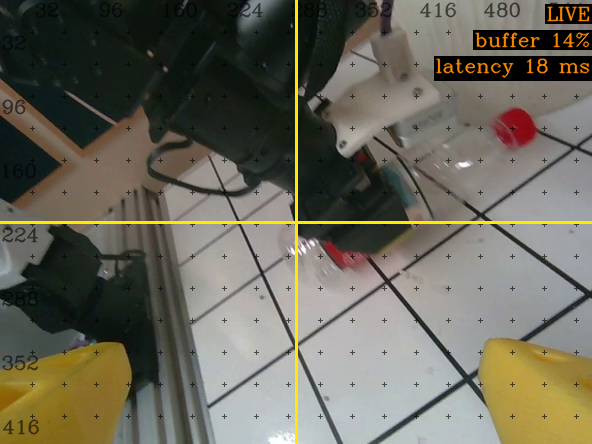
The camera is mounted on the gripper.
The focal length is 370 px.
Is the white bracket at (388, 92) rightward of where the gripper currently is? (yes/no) yes
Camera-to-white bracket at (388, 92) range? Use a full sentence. Relative to the camera, the white bracket at (388, 92) sits at a depth of 223 millimeters.
